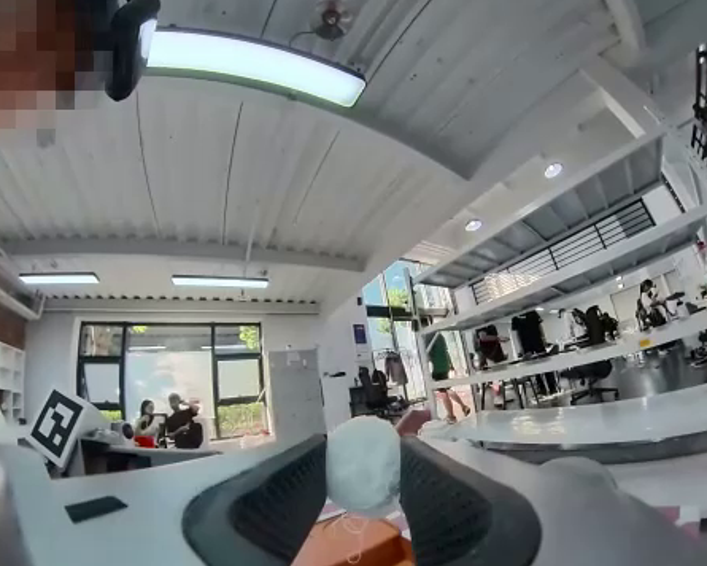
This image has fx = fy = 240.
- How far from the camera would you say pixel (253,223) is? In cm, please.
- 238.9 centimetres from the camera.
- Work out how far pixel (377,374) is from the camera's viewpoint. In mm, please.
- Maybe 5028 millimetres.
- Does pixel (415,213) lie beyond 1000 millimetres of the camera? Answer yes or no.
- yes
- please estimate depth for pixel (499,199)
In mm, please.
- Looks like 6678 millimetres.
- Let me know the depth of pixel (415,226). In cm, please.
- That's 282.2 centimetres.
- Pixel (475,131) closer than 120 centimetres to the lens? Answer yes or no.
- no
